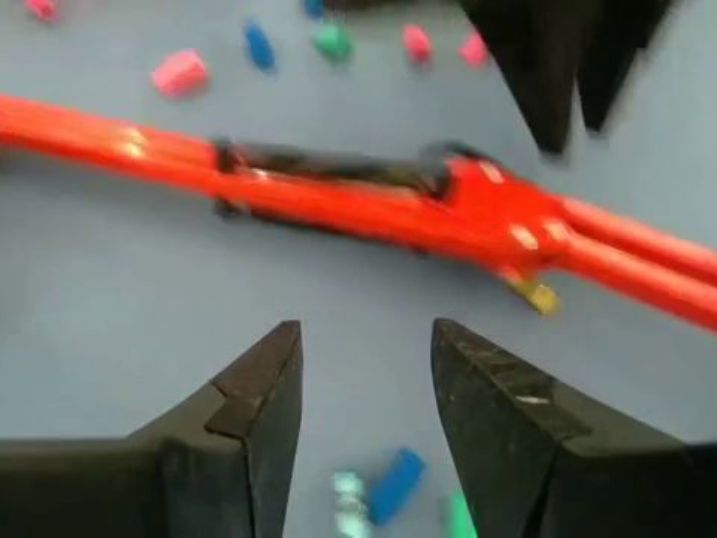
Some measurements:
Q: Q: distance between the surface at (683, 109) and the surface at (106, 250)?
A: around 301 mm
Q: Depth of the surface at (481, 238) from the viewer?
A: around 174 mm
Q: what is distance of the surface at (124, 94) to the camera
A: around 234 mm
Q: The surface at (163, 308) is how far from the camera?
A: around 184 mm
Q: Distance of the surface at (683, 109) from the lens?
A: around 274 mm
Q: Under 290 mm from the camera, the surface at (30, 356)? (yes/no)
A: yes
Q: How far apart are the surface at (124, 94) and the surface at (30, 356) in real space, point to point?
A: around 136 mm
